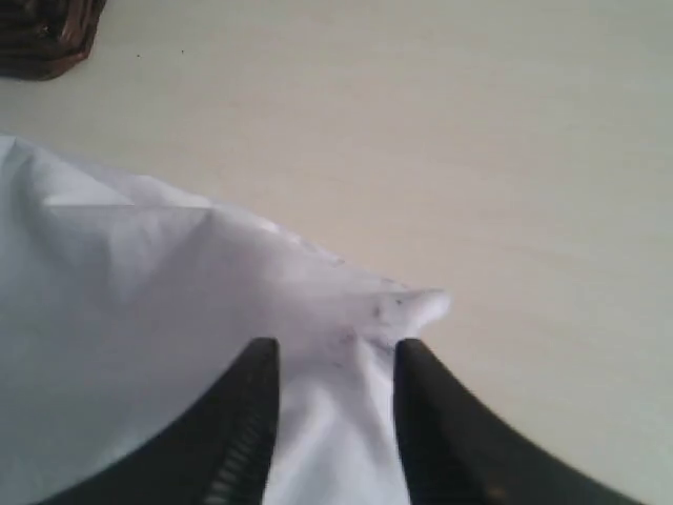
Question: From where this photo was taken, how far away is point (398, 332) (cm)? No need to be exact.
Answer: around 26 cm

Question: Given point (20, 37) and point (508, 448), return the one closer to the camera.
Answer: point (508, 448)

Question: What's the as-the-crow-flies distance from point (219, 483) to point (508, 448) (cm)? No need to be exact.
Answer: around 4 cm

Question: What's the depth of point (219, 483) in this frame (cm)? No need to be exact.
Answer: around 7 cm

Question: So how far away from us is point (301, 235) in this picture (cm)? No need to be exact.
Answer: around 28 cm

